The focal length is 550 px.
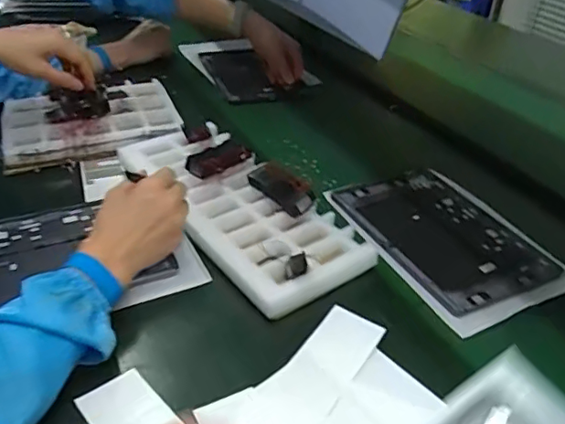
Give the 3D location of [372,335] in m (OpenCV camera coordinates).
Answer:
(0.086, 0.119, 0.530)

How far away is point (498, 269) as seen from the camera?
64.8 cm

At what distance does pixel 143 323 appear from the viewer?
564mm

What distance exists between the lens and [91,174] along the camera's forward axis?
76.0 cm

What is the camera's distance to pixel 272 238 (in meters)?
0.624

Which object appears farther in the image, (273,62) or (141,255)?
(273,62)

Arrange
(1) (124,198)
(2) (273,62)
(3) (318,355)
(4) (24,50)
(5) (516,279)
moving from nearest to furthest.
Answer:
(3) (318,355) < (1) (124,198) < (5) (516,279) < (4) (24,50) < (2) (273,62)

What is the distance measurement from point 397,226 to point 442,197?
0.341 feet

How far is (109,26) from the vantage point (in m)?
1.259

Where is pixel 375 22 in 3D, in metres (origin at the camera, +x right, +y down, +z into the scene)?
(0.195, -0.398, 1.158)

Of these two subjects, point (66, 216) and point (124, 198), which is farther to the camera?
point (66, 216)

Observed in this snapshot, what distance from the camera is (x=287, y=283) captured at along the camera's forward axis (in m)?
0.564

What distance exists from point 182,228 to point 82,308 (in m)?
0.146

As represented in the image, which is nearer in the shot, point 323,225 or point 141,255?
point 141,255

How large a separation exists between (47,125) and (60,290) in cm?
41.3

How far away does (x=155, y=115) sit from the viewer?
2.788 feet

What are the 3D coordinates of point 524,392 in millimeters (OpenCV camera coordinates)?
(105, 78, 239)

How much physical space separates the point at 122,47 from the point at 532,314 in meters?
0.881

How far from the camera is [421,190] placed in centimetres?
77.4

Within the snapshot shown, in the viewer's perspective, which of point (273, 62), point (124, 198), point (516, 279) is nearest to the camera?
point (124, 198)

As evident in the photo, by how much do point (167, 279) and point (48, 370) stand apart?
0.537ft

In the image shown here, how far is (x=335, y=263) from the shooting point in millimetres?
589

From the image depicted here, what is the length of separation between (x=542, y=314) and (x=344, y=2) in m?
0.773
